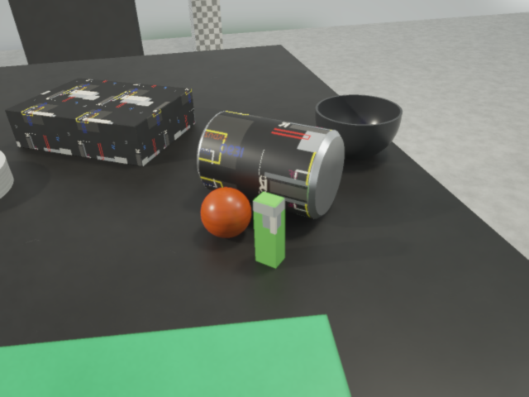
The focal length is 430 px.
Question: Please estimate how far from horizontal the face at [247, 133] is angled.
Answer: ~28°

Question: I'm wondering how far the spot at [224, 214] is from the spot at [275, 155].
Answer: ~0.061 meters

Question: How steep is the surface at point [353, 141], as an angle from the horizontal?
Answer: ~77°

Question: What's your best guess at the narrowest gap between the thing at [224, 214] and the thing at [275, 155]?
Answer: ~0.007 meters

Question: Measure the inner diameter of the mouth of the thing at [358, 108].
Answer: ~0.084 meters

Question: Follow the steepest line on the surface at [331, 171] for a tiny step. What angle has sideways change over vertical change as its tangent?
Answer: ~0°

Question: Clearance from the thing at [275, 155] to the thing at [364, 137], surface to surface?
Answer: ~0.045 meters

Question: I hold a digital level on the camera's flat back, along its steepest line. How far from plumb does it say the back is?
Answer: ~32°

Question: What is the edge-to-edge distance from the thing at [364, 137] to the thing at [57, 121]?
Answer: ~0.161 meters

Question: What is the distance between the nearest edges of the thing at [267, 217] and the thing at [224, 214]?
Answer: ~0.019 meters

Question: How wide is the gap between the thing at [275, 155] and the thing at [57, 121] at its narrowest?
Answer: ~0.095 meters

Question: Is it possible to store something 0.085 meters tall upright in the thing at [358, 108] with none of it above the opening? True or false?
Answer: false

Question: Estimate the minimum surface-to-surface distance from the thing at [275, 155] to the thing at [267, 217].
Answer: ~0.032 meters

